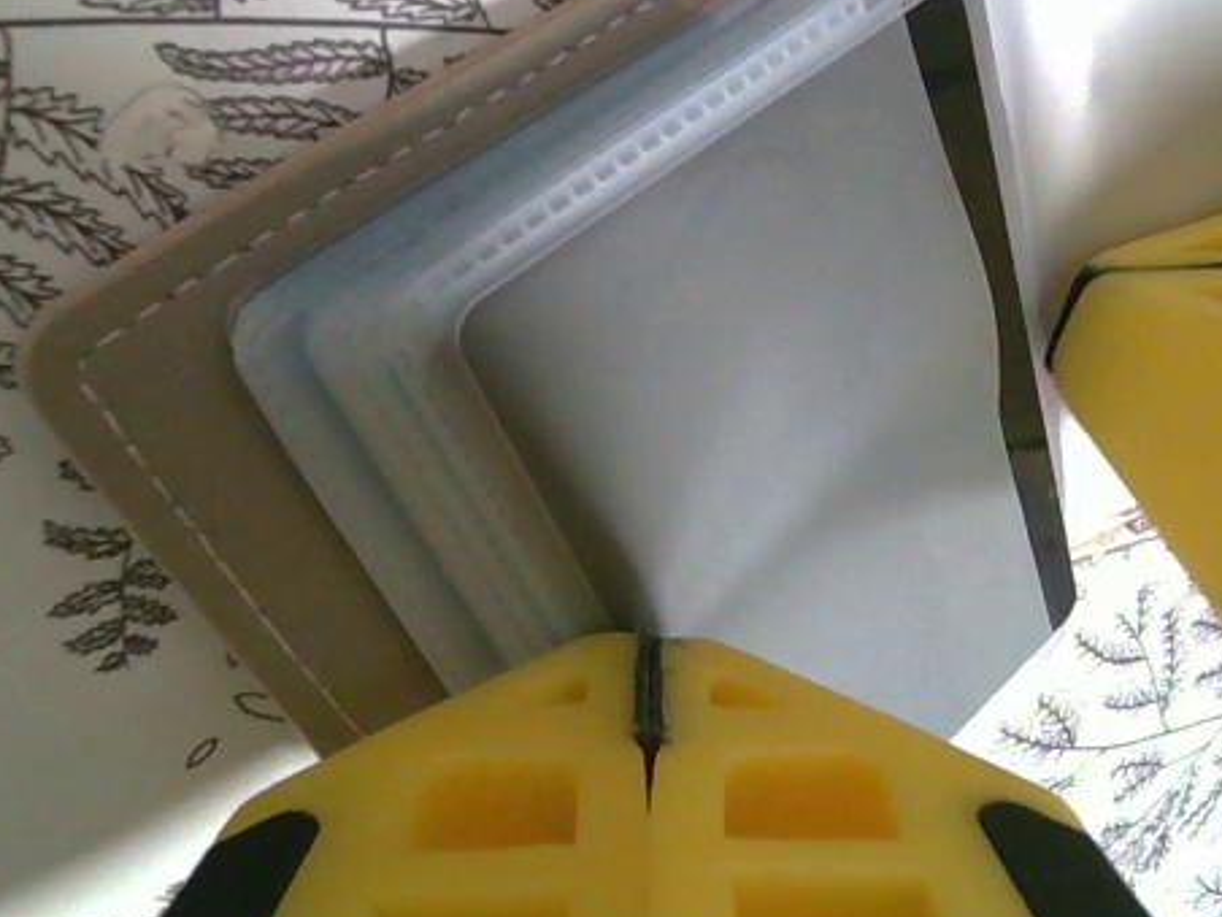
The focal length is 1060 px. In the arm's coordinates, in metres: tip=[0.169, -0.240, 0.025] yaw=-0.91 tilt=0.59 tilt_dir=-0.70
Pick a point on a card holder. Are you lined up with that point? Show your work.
Card holder: at (409, 409)
Going straight down, the gripper lands at: (610, 655)
Error right in the image: about -0.018 m
Error up in the image: about 0.031 m
Image right, in the arm's axes = (cos(yaw), sin(yaw)) = (cos(-0.91), sin(-0.91)) = (0.614, -0.790)
Image up, in the arm's axes = (-sin(yaw), cos(yaw)) = (0.790, 0.614)
Move = error right * image right + error up * image up = -0.018 * (0.614, -0.790) + 0.031 * (0.790, 0.614) = (0.013, 0.033) m
Goal = tip + move = (0.169, -0.240) + (0.013, 0.033) = (0.182, -0.207) m
Distance to move = sqrt(0.013^2 + 0.033^2) = 0.035 m
Lined up (within 0.02 m)? 0.035 >= 0.02, so no
